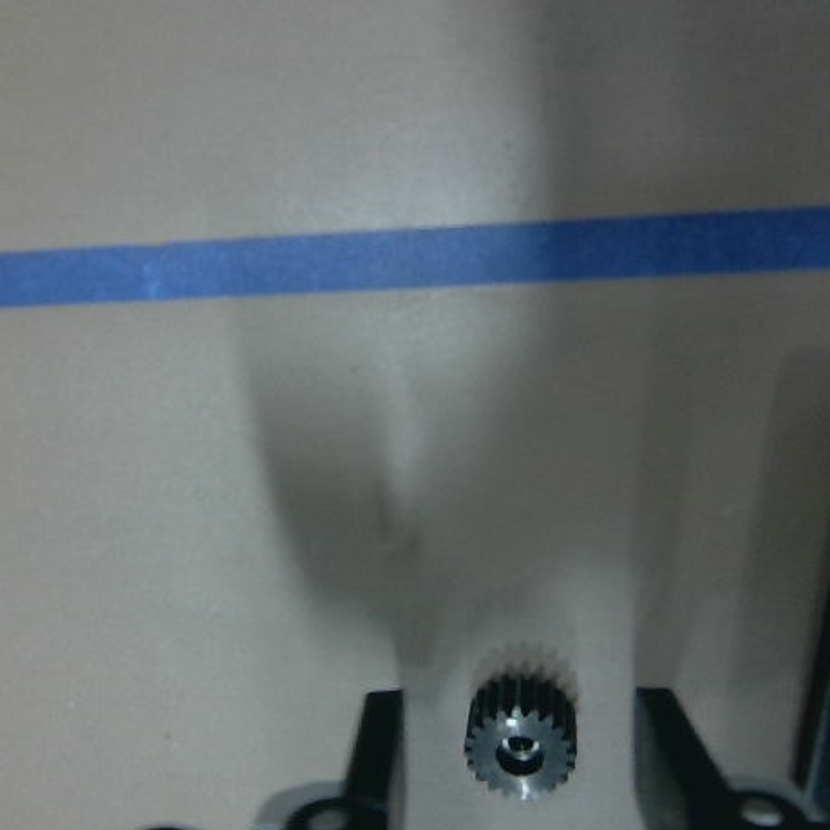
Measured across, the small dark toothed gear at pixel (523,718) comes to 0.021 meters.
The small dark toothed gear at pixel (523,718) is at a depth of 0.160 meters.
